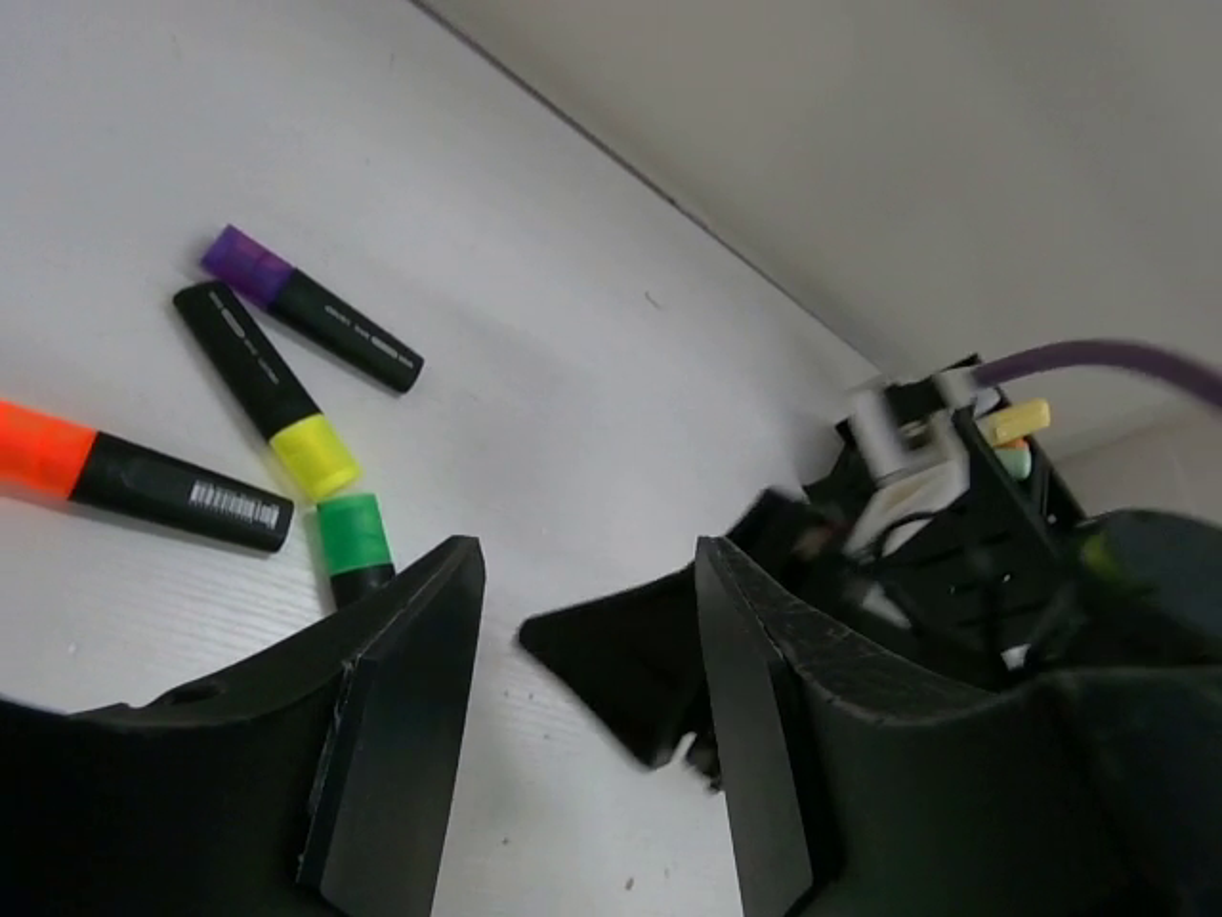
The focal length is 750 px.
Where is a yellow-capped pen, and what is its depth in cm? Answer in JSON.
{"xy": [268, 392], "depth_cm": 30.7}
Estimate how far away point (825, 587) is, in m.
0.229
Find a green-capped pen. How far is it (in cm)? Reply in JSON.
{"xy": [350, 539], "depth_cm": 30.6}
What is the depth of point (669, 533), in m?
0.455
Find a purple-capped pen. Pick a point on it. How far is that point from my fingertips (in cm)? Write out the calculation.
Where the fingertips would meet: pixel (586, 551), depth ~ 14.9 cm
Purple-capped pen: pixel (306, 306), depth ~ 33.5 cm
Forward = object depth - fingertip depth = 33.5 - 14.9 = 18.6 cm
Right of the fingertips ~ -13.4 cm
Down from the fingertips ~ -8.9 cm
Total distance = sqrt(forward**2 + right**2 + down**2) = sqrt(18.6**2 + (-13.4)**2 + (-8.9)**2) = 24.6 cm
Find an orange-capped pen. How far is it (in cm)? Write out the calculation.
Position in the image: (134, 474)
Edge pixels: (128, 515), (150, 449)
Span in pixels = sqrt((150 - 128)**2 + (515 - 449)**2) = 70 px
Real span ~ 2.4 cm
Depth = focal length * real span / span in pixels = 750 * 2.4 / 70 = 25.7 cm
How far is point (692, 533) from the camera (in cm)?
46.9
